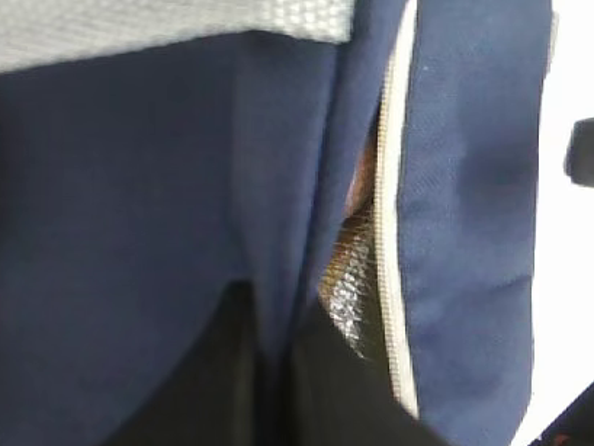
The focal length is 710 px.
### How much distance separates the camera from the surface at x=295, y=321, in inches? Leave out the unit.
4.0

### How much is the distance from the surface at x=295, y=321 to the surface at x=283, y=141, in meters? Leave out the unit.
0.026

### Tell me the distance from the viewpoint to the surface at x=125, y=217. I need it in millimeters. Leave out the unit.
132

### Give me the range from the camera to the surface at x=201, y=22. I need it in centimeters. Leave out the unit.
10.0

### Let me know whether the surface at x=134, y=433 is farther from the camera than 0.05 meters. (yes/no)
yes

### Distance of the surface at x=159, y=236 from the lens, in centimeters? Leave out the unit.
13.1

